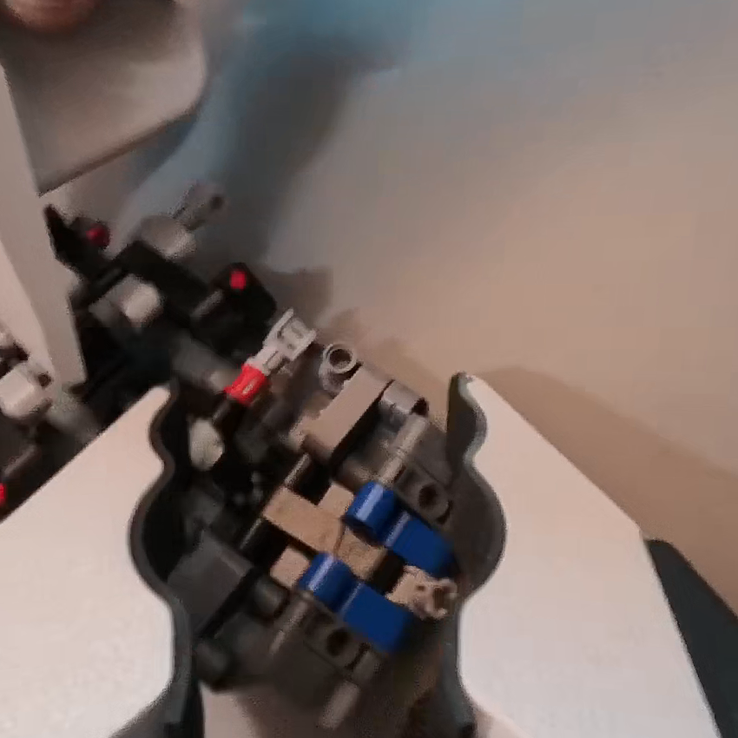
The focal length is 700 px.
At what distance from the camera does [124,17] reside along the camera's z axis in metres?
0.14

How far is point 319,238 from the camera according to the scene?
0.18m

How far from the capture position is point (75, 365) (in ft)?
0.47

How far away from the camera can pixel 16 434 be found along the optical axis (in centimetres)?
13.8

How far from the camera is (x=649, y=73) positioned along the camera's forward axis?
0.17 metres

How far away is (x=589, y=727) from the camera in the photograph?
0.215 feet

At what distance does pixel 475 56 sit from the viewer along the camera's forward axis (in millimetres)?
188
